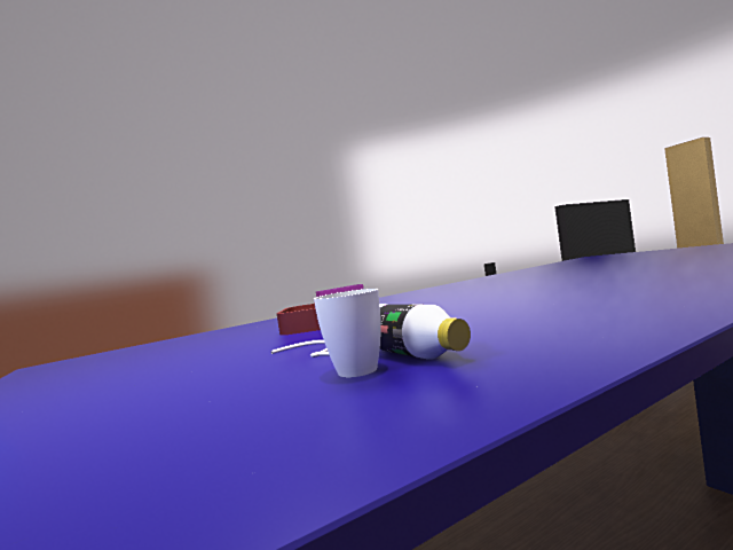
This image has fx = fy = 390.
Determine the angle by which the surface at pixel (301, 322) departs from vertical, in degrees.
0 deg
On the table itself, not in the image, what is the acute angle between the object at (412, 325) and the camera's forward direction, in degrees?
32 deg
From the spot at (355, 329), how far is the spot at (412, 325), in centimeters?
5.8 centimetres
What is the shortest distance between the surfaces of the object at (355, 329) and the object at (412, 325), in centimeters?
1.4 centimetres
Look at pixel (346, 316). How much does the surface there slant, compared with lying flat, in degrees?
86 deg
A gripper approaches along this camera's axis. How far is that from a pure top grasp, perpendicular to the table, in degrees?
89 deg
